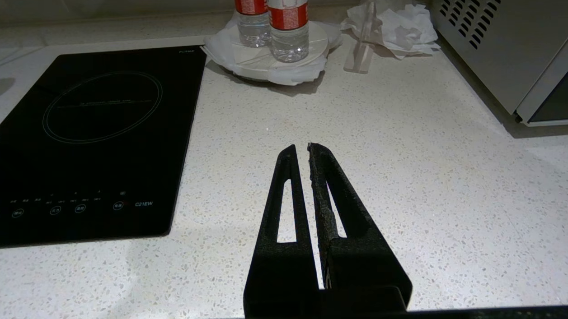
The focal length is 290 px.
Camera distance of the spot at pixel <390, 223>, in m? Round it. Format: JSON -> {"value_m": 0.33}
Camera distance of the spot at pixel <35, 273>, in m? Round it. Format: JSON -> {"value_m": 0.31}
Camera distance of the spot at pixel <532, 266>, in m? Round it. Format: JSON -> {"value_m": 0.29}
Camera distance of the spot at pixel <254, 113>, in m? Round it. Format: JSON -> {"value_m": 0.46}
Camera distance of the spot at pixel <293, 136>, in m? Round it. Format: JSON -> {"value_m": 0.43}
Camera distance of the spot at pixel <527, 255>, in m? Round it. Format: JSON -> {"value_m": 0.30}
